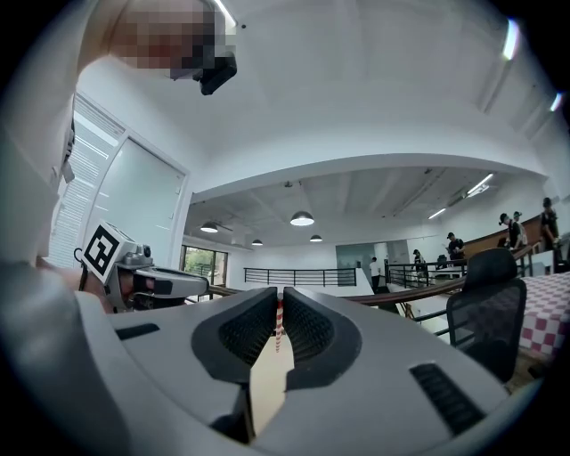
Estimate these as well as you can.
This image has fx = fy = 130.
[INFO] farthest of the point at (388,197) and the point at (245,157): point at (388,197)
[INFO] measured depth of the point at (166,165) (meters): 1.32
[INFO] measured depth of the point at (352,250) (meters): 6.33
[INFO] viewer distance to the point at (261,135) (meters): 1.64
[INFO] depth of the point at (348,164) (meters): 1.22
[INFO] measured distance the point at (245,157) to the point at (348,164) (meters): 1.24
[INFO] depth at the point at (264,165) (meters): 1.43
